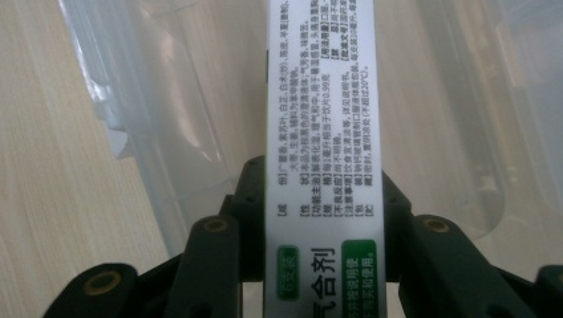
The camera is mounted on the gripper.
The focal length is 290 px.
### What is the true 3D distance from the spot at [71, 65] to the box seen at [321, 133]?
20.9 centimeters

### How much distance separates the camera from the spot at [392, 131]?
20.3 centimeters

### What's the camera's distance to the spot at [478, 232]?
20.7 centimeters

### From this vantage point, how far off is the spot at [179, 27]?
19.8 centimeters

